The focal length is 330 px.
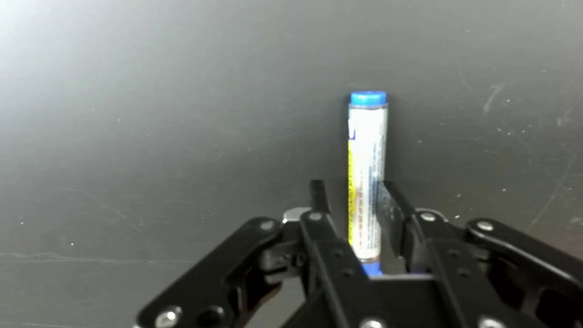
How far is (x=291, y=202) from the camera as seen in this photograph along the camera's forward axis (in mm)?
196

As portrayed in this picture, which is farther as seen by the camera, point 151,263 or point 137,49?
point 151,263

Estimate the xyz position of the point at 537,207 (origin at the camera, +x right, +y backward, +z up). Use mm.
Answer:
(137, -187, -23)

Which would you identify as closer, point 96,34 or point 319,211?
point 319,211

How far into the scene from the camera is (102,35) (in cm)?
17.2

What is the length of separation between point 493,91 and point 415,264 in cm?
10.5

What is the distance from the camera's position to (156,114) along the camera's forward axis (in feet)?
0.603

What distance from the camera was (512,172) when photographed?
0.182m

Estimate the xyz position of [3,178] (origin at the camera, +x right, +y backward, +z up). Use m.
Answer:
(-0.176, -0.203, -0.008)

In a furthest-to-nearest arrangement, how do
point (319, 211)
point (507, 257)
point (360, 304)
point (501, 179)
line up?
point (501, 179), point (319, 211), point (507, 257), point (360, 304)

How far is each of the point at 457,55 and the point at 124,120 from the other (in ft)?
0.586

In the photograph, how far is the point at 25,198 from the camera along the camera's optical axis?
0.206 m

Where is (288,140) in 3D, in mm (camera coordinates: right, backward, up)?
(-3, -184, 14)

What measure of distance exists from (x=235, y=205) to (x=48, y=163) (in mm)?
113

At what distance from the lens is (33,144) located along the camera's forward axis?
19.4 cm

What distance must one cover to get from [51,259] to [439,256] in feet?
0.787

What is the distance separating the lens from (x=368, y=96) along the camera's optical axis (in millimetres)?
164

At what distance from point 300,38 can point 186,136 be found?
0.267 ft

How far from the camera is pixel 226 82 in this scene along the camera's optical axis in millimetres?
176

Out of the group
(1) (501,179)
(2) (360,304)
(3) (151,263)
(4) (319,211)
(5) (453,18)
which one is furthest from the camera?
(3) (151,263)

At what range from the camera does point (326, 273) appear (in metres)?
0.089

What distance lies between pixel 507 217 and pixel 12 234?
0.997ft

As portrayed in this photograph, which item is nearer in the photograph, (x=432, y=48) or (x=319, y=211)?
(x=319, y=211)
